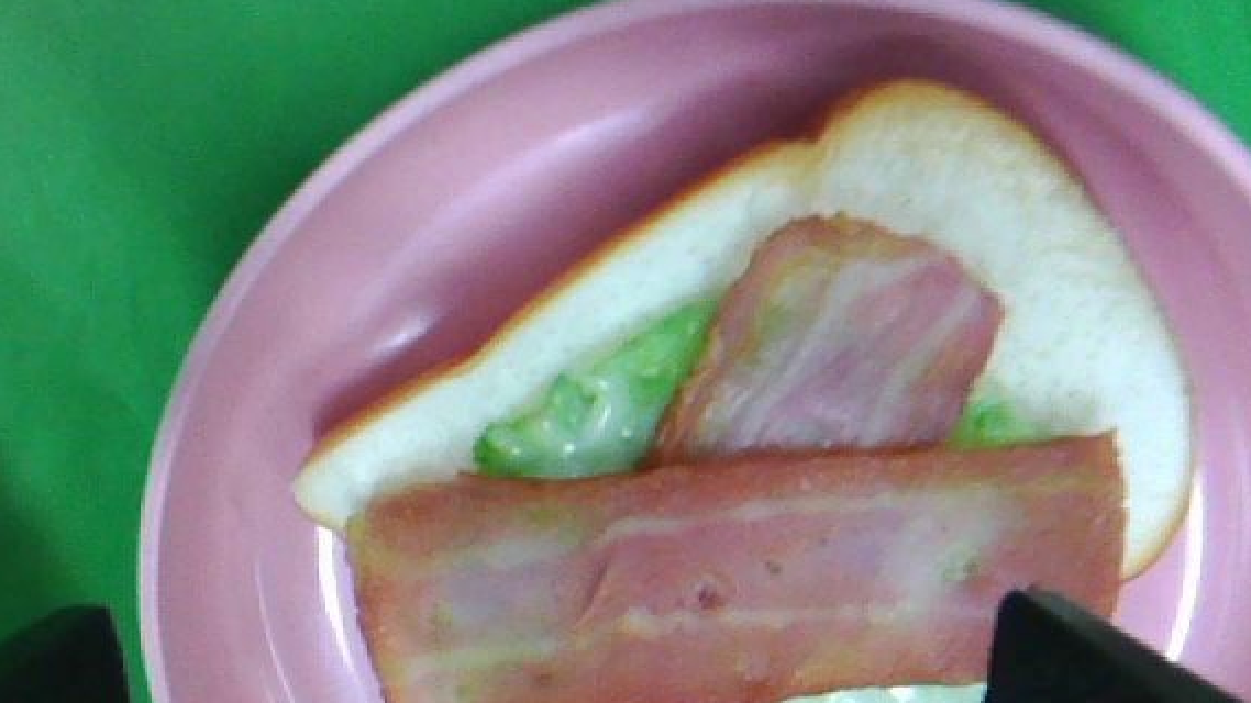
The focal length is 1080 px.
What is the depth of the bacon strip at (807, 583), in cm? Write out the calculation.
True span: about 12.5 cm
Edges: (362, 615), (1120, 561)
Span in the image = sqrt((1120 - 362)^2 + (615 - 561)^2) = 760 px
Depth = focal length * true span / span in the image = 1080 * 12.5 / 760 = 17.8 cm
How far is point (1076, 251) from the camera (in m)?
0.17
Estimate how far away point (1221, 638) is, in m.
0.20
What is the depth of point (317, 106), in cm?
19.4
